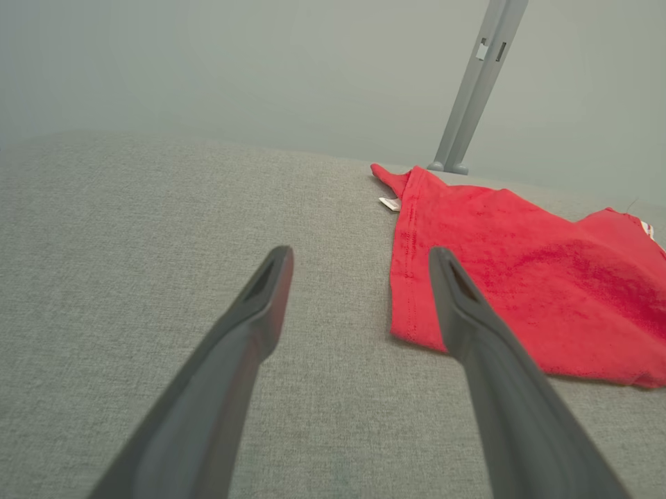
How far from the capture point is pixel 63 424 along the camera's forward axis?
0.540 feet

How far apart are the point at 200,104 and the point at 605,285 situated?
68.3cm

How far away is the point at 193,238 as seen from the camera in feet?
0.863

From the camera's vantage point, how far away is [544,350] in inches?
8.50

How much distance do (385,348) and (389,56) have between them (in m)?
0.574

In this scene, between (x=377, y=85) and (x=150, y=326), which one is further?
(x=377, y=85)

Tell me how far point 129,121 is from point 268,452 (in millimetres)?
703

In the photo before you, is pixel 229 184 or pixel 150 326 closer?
pixel 150 326

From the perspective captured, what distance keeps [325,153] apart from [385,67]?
0.207m

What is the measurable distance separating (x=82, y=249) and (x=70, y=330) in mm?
69

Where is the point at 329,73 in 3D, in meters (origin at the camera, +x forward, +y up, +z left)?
(0.620, 0.329, 0.005)

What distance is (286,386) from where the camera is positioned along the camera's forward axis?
0.627 ft

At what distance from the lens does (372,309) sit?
236 mm

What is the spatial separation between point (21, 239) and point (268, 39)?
0.504 meters

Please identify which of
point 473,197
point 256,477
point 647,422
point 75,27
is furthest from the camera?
point 75,27

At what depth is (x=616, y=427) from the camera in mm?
196

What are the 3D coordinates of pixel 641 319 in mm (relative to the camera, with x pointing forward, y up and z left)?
(238, -54, -232)

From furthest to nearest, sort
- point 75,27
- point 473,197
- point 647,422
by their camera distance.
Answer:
point 75,27 > point 473,197 > point 647,422

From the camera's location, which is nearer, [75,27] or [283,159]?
[283,159]

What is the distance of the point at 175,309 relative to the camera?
0.216 m

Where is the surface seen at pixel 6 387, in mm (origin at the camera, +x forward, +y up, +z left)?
(172, -70, 165)

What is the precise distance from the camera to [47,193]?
286 mm

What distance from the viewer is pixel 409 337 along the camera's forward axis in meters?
0.218
